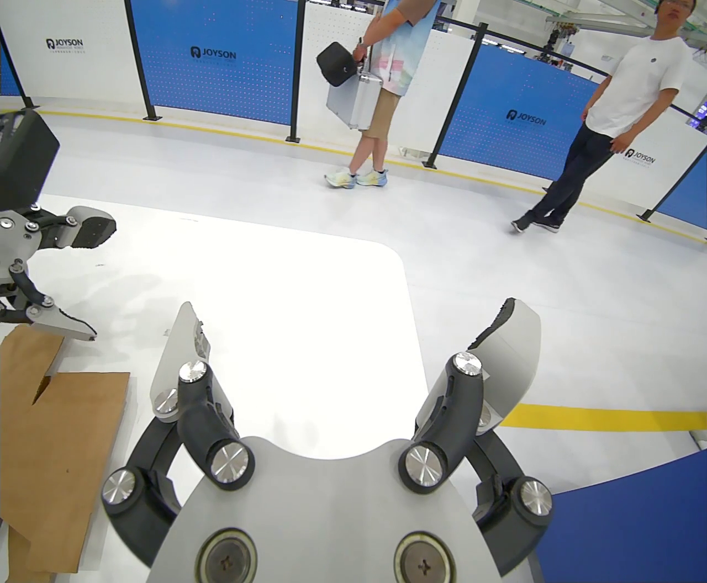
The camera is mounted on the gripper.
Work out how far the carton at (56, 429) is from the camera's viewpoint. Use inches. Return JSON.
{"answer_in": 8.6}
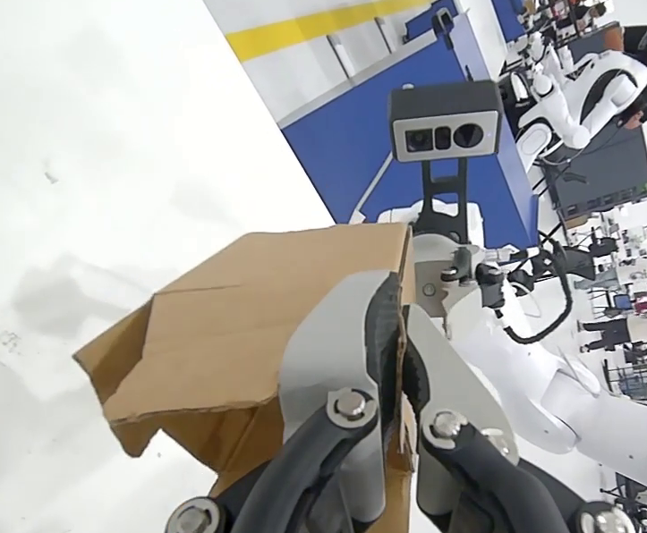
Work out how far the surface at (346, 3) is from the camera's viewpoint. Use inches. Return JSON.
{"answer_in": 97.1}
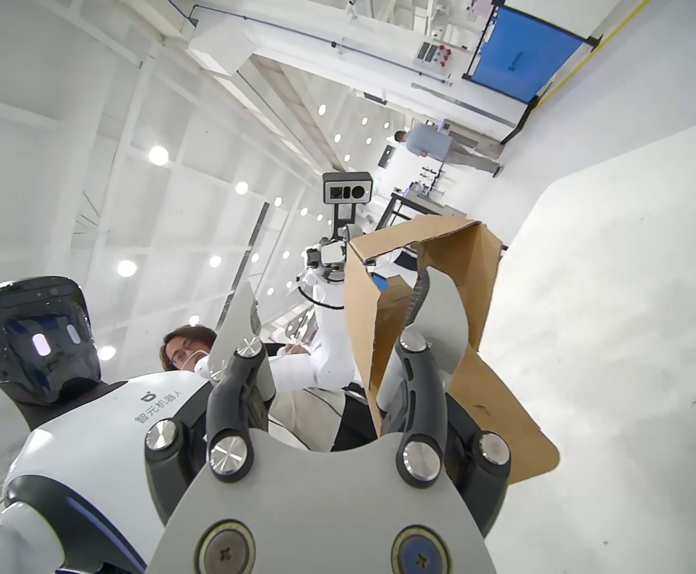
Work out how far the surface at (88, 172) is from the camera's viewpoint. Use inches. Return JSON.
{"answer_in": 92.5}
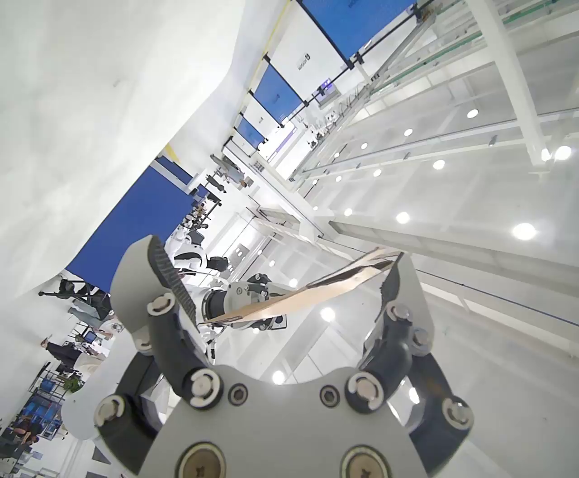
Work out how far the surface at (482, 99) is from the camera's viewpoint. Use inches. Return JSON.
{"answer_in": 149.9}
